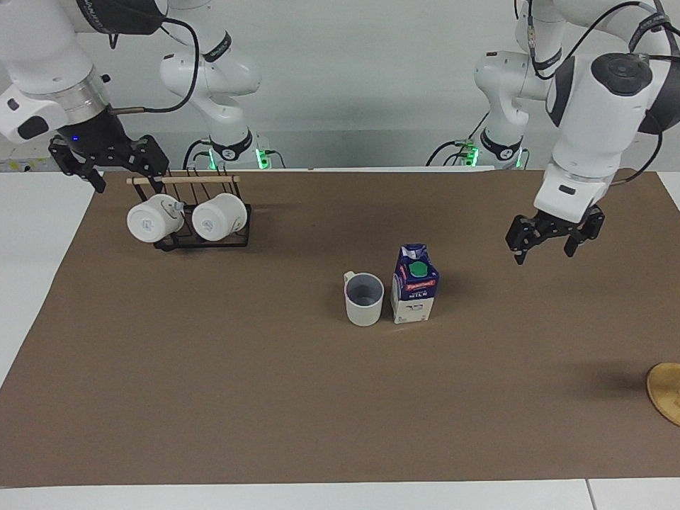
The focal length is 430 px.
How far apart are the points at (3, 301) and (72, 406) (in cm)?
33.5
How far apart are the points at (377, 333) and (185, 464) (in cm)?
43.8
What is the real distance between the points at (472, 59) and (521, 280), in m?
0.99
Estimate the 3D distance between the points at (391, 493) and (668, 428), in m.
0.55
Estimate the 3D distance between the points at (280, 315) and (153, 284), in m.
0.31
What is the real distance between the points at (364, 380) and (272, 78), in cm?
128.5
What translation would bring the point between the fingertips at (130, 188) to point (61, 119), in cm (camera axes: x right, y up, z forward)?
1.6, 5.6, -18.0
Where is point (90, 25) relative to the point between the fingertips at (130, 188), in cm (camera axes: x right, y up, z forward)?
5.1, 16.9, -18.1
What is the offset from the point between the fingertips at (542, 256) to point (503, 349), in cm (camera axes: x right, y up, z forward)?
-1.7, -20.1, 17.3
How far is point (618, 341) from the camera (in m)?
0.95
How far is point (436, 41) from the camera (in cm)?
159.0
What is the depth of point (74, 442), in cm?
80.8
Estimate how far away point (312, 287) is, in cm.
101.6
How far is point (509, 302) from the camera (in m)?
1.00
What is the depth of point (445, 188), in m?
1.22
